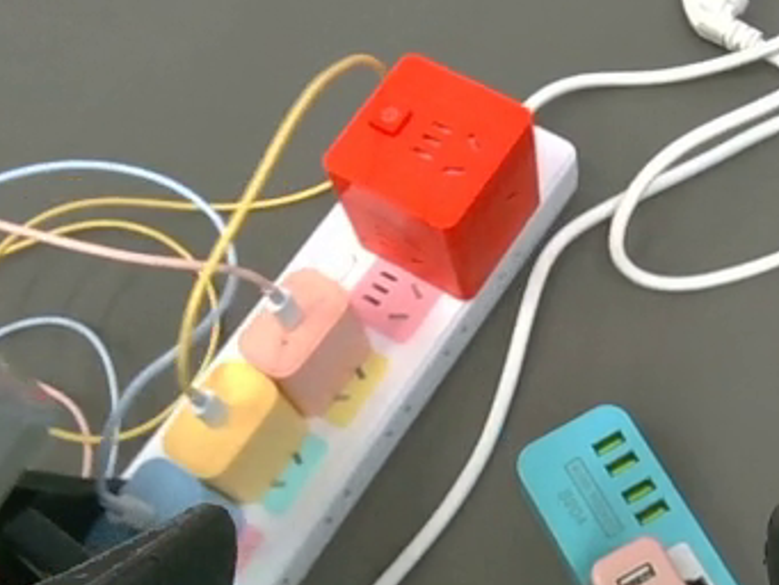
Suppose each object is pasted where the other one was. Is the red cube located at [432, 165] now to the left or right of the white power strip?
left

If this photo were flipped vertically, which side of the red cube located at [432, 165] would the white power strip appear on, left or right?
left

